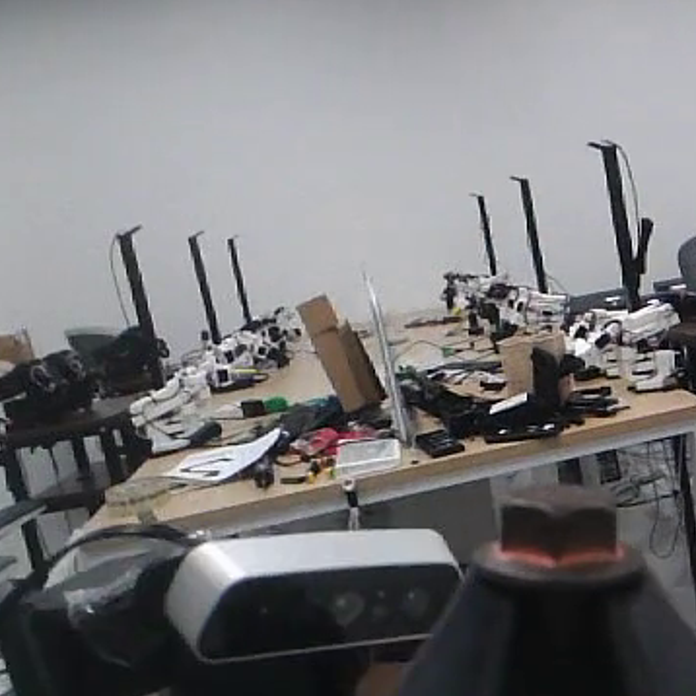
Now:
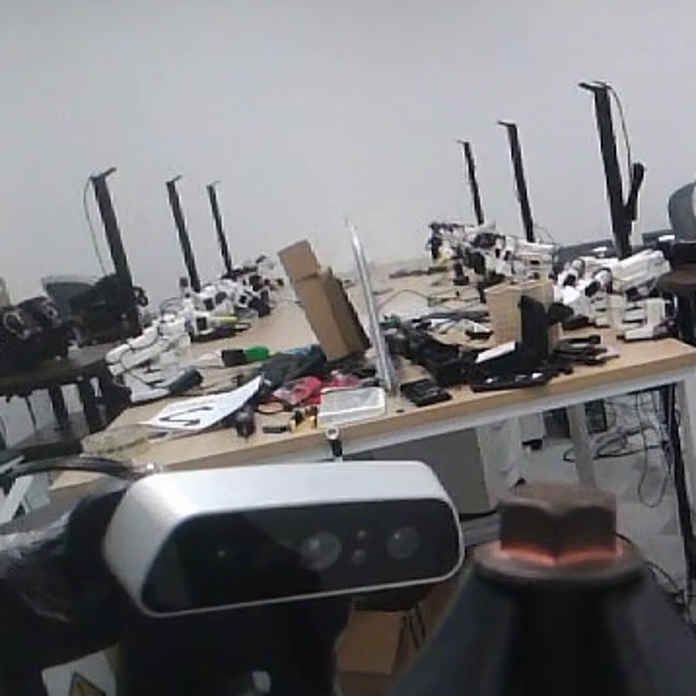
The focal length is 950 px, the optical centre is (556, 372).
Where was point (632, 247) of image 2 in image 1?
[642, 299]
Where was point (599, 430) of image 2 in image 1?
[612, 479]
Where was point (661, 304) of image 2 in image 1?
[671, 355]
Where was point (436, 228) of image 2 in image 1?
[450, 279]
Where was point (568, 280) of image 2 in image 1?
[579, 332]
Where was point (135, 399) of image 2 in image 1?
[156, 450]
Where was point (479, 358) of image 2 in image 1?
[492, 409]
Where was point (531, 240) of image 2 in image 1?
[544, 290]
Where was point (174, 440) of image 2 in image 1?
[194, 491]
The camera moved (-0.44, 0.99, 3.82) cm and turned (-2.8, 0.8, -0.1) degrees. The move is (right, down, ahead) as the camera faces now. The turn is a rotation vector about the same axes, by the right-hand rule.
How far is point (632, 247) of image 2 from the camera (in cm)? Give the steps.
In image 1: (642, 299)
Lens distortion: small
With the camera's turn undone = (642, 299) rotated by (2.8, -0.8, 0.1) degrees = (629, 252)
Parallax in y = 252 - 247 = 5 px, too small to triangulate
Depth by eye ≈ 216.8 cm
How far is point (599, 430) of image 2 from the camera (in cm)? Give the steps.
In image 1: (612, 479)
Lens distortion: small
With the camera's turn undone = (612, 479) rotated by (2.8, -0.8, 0.1) degrees = (598, 432)
Parallax in y = 432 - 430 = 2 px, too small to triangulate
Depth by eye ≈ 363.4 cm
